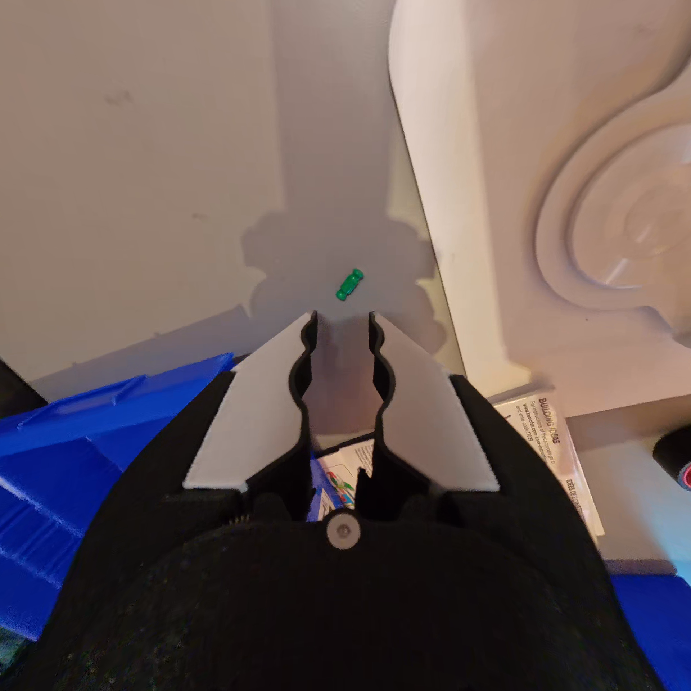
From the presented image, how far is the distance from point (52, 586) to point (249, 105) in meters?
0.332

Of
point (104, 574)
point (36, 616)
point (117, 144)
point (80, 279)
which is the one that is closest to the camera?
point (104, 574)

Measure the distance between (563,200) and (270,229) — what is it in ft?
0.436

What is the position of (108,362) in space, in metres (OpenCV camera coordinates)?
(-0.166, 0.012, 0.203)

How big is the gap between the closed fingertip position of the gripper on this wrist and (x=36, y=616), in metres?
0.289

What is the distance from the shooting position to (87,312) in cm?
18.4

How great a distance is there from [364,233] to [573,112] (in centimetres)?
9.2

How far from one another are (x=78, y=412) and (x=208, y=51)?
0.183 m

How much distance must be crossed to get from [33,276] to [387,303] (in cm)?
21.2

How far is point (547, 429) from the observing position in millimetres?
180

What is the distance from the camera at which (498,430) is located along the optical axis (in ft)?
0.248

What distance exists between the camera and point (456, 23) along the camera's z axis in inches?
4.08

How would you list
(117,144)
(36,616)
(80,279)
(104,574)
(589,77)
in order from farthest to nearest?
(36,616) → (80,279) → (117,144) → (589,77) → (104,574)

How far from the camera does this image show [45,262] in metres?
0.169

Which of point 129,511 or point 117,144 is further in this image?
point 117,144

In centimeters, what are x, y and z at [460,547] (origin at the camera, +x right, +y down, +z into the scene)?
(2.0, 3.4, 4.9)

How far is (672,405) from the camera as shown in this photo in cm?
17.5

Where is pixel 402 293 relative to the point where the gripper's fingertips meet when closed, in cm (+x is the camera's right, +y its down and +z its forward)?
(3.0, -1.3, 0.6)

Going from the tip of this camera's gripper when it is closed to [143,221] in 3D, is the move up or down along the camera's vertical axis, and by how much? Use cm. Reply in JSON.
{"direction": "up", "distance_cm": 5.0}

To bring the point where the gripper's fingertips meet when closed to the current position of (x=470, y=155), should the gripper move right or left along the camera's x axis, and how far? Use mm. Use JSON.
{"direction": "right", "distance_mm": 52}

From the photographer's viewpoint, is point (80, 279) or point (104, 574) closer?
point (104, 574)

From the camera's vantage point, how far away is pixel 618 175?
114 mm

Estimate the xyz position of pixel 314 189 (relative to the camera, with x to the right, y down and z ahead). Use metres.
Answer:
(-0.015, -0.074, 0.137)

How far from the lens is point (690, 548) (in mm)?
241

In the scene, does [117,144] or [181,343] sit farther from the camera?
[181,343]

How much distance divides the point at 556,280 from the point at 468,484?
0.123 m

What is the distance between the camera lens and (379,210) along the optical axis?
0.139m
